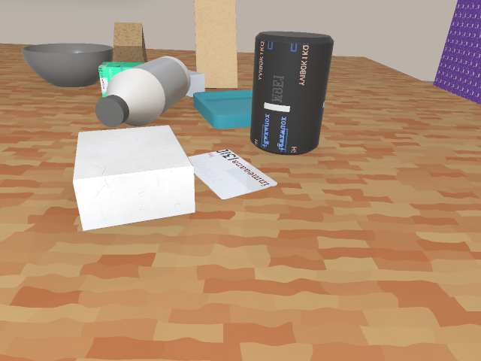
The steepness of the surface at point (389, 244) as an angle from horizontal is 0 degrees.
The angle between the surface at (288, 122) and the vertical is 0 degrees.
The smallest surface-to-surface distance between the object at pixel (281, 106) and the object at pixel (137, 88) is 10.7 cm.
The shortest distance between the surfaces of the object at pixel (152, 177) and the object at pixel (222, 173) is 0.9 cm.
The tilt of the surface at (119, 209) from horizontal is 90 degrees.
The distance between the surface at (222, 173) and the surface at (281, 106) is 8.5 cm.
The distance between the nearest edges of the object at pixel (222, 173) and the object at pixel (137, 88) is 7.5 cm.
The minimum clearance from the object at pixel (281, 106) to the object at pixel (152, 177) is 9.0 cm.
